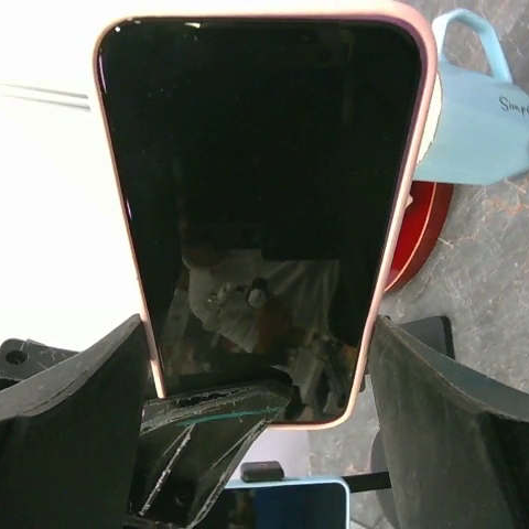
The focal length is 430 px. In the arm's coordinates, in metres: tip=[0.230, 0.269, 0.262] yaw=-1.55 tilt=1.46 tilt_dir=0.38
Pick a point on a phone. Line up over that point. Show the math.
Phone: at (263, 121)
Spot straight below the gripper: (262, 325)
Offset right in the image ≈ 0.063 m
Offset up in the image ≈ 0.035 m
Image right, in the arm's axes = (cos(yaw), sin(yaw)) = (cos(-1.55), sin(-1.55)) = (0.021, -1.000)
Image up, in the arm's axes = (-sin(yaw), cos(yaw)) = (1.000, 0.021)
Move = offset right × image right + offset up × image up = 0.063 × (0.021, -1.000) + 0.035 × (1.000, 0.021) = (0.036, -0.062) m
Target = tip + move = (0.230, 0.269) + (0.036, -0.062) = (0.266, 0.207) m
Distance to move = √(0.036² + (-0.062)²) = 0.072 m
Already lined up (within 0.02 m)? 0.072 ≥ 0.02, so no
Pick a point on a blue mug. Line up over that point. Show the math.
Blue mug: at (486, 132)
Spot straight below the gripper: (262, 325)
Offset right in the image ≈ -0.049 m (as if seen from straight overhead; perspective puts the point's pixel right of the landing spot)
Offset up in the image ≈ 0.149 m
Image right, in the arm's axes = (cos(yaw), sin(yaw)) = (cos(-1.55), sin(-1.55)) = (0.021, -1.000)
Image up, in the arm's axes = (-sin(yaw), cos(yaw)) = (1.000, 0.021)
Move = offset right × image right + offset up × image up = -0.049 × (0.021, -1.000) + 0.149 × (1.000, 0.021) = (0.148, 0.052) m
Target = tip + move = (0.230, 0.269) + (0.148, 0.052) = (0.378, 0.321) m
Distance to move = √(0.148² + 0.052²) = 0.157 m
Already lined up (within 0.02 m)? 0.157 ≥ 0.02, so no
